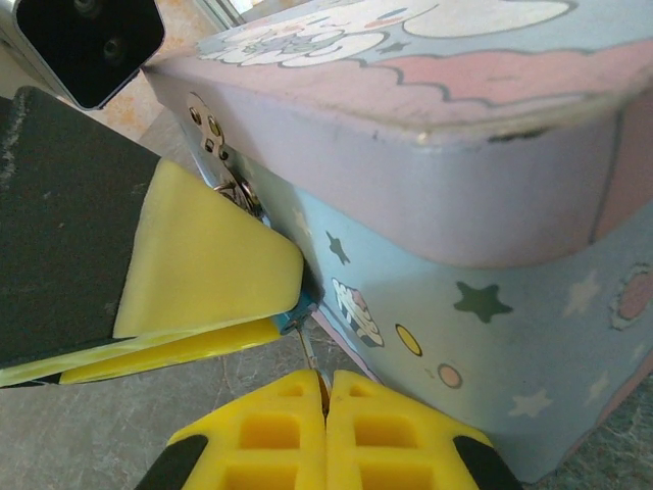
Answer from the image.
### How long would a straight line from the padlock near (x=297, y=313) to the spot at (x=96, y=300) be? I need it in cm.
4.6

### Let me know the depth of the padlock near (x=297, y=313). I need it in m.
0.101

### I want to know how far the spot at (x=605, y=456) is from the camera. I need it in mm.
106

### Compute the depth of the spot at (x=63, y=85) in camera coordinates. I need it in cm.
12.2

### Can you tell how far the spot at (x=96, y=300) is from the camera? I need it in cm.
7.0

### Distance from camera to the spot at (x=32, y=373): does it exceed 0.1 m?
Nope

